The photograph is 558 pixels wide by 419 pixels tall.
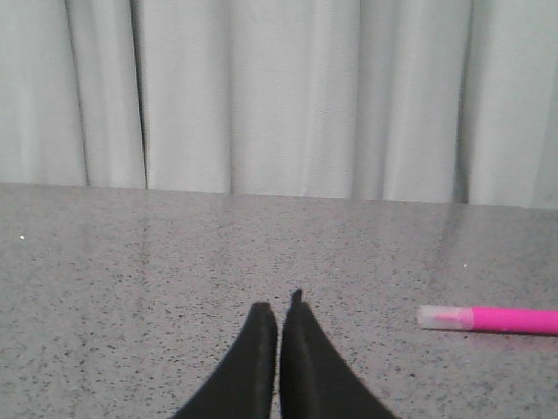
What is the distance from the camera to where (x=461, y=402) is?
0.880 feet

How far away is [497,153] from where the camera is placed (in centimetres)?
61.9

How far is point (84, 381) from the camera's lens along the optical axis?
0.881 feet

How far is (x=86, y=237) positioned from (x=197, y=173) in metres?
0.187

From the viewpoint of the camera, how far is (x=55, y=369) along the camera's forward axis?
277mm

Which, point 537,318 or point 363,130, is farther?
point 363,130

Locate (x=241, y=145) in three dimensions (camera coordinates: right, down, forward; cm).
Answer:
(-4.9, -8.4, 63.2)

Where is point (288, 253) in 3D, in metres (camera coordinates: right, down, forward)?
(0.009, 0.041, 0.448)

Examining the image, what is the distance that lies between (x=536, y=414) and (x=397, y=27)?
0.454 meters

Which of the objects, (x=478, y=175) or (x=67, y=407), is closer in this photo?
(x=67, y=407)

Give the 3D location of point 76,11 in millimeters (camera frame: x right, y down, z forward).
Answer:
(-238, -233, 571)

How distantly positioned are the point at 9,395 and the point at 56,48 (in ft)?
1.459

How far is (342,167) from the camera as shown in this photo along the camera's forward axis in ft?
2.009

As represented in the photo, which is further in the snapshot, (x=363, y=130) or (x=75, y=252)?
(x=363, y=130)

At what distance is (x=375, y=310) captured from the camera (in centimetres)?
35.8

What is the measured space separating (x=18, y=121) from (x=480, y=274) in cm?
55.5

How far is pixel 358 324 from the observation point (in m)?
0.338

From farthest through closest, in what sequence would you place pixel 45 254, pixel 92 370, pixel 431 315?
1. pixel 45 254
2. pixel 431 315
3. pixel 92 370

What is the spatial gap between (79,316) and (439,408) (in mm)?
233

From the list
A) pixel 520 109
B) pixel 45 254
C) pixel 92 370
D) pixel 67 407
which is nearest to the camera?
pixel 67 407

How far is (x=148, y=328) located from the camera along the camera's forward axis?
32.0 cm

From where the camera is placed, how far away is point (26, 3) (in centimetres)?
55.6

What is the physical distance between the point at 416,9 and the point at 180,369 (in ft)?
1.521
